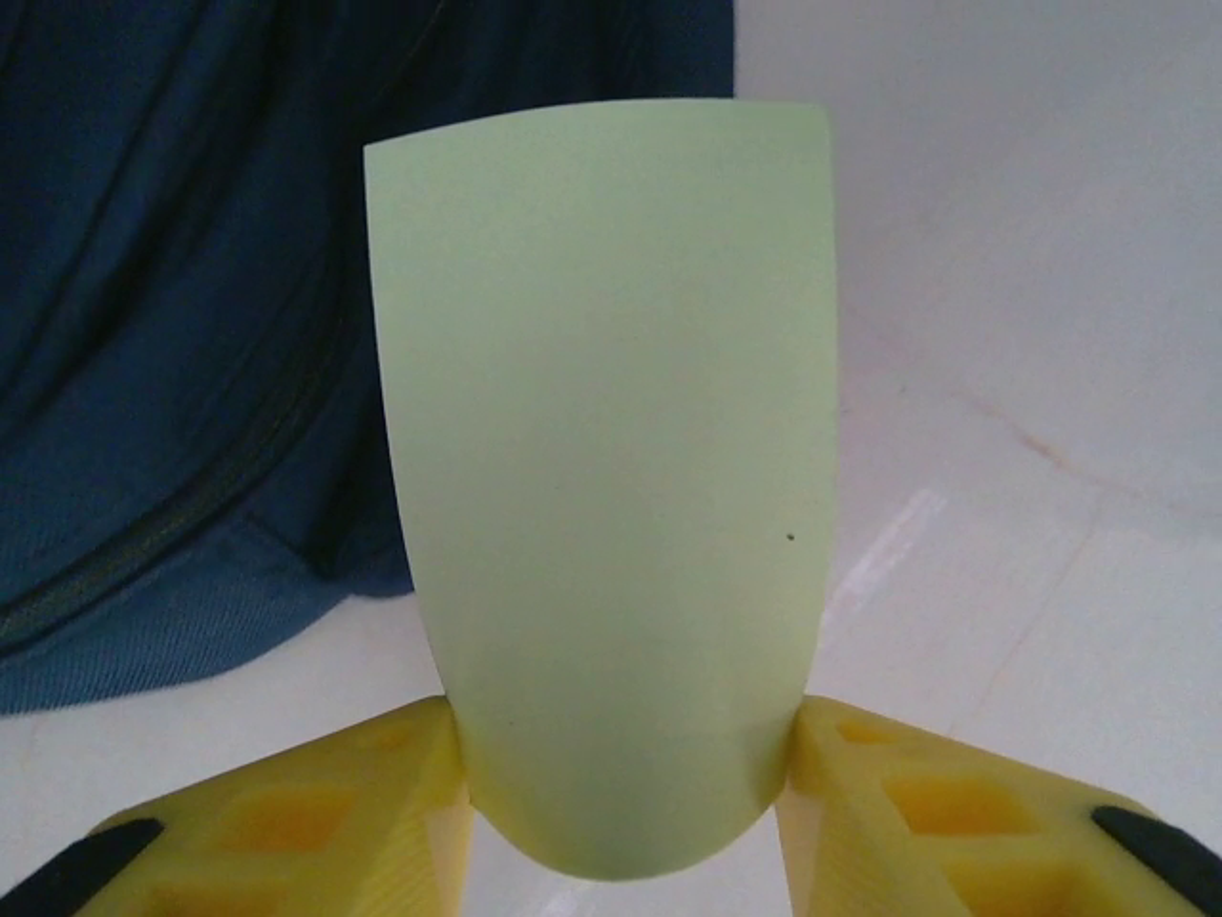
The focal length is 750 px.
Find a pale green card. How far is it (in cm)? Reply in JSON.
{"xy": [611, 478], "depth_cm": 7.6}
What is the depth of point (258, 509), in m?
0.118
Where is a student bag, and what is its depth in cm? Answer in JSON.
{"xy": [172, 344], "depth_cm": 10.1}
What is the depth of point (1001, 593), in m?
0.197
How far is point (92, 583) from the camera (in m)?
0.110
